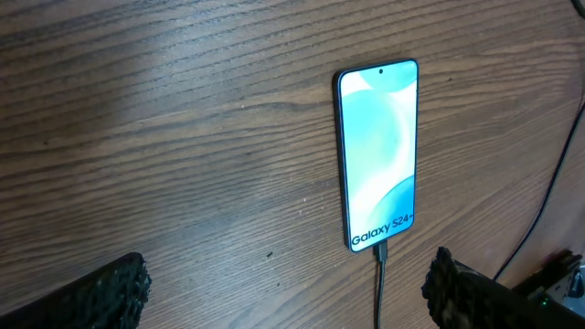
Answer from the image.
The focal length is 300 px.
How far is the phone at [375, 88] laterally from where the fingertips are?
0.061 m right
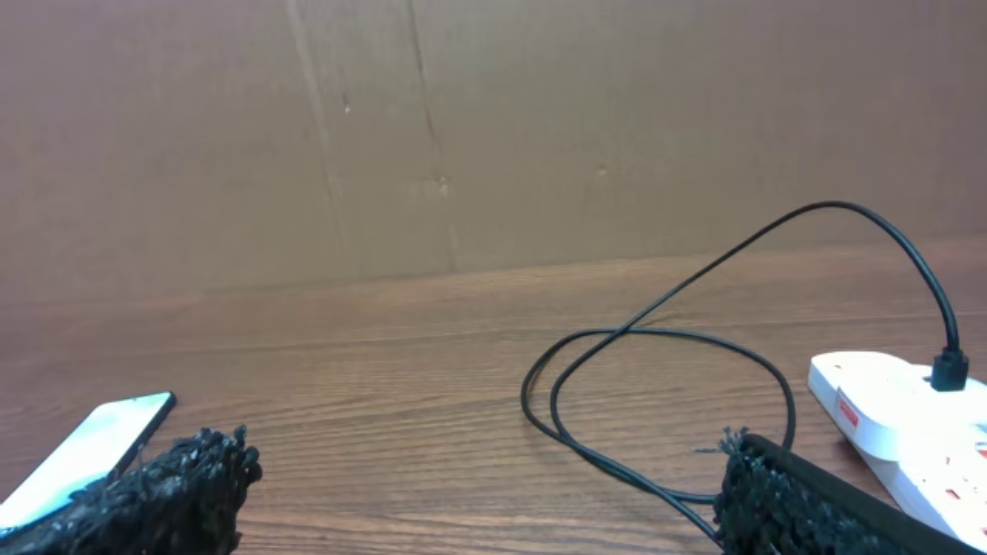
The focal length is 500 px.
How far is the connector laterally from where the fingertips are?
0.242 m right
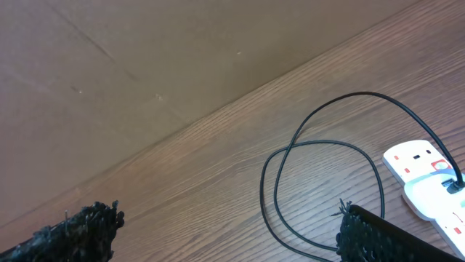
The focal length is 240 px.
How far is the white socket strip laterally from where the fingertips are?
0.268 m right
